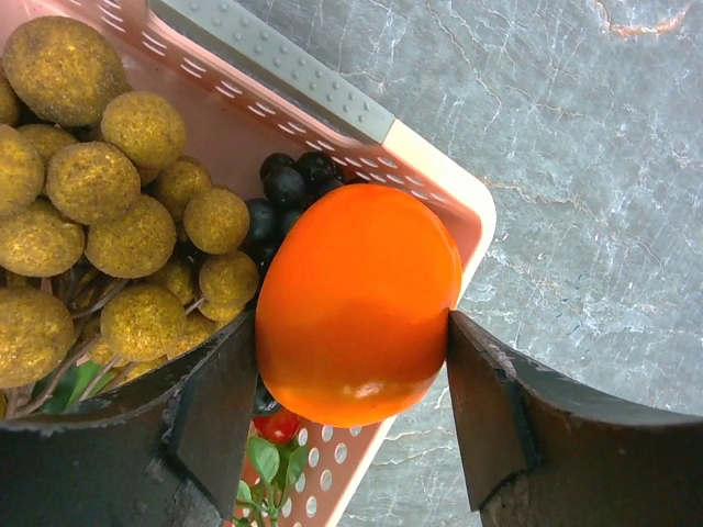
Pixel (395, 249): less than 20 cm from camera? Reply YES or NO.
Answer: YES
From this vantage point, how far off is pixel (194, 166) in centimetres?
Answer: 15.1
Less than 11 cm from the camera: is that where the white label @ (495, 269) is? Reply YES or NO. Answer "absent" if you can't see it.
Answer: absent
For this image, determine the depth of the pink basket @ (434, 165). (in centimetres)
Answer "absent" if you can't see it.
Answer: 15.7
